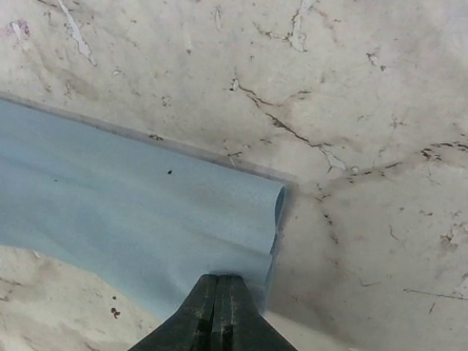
Question: Would the hand remain short of the light blue cloth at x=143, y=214 following a 0.03 meters forward move along its axis? Answer yes or no.
Answer: no

Question: Which direction and how far sideways to align the fingertips with the light blue cloth?
Answer: left: 0.025 meters

